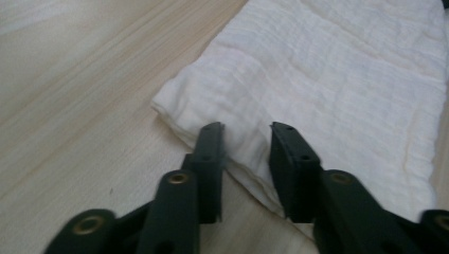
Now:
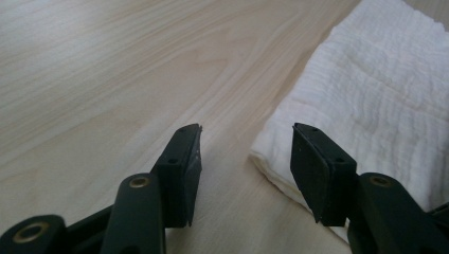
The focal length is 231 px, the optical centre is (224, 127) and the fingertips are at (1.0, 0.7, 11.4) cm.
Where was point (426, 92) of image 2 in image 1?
[390, 37]
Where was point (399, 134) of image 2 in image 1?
[348, 84]
